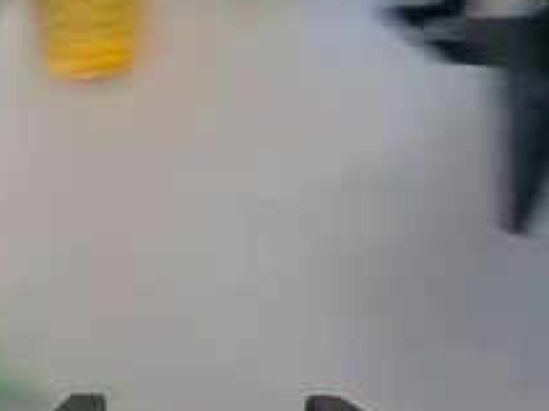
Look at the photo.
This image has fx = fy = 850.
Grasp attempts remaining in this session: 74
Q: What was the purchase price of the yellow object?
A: The photo cannot show that.
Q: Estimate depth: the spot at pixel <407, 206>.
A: around 399 millimetres
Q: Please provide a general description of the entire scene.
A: The photo is a blurry view of a pale grey surface, with two dark gripper tips visible along the bottom edge. A ridged yellow object appears at the upper left, and a dark, angular shape enters from the upper right. A faint patch of green is visible near the lower left corner.
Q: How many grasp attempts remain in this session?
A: There are 74 grasp attempts remaining in this session.
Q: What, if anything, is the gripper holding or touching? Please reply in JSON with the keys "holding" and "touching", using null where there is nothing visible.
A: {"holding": null, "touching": null}
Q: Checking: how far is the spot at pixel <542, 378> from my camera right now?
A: around 328 millimetres
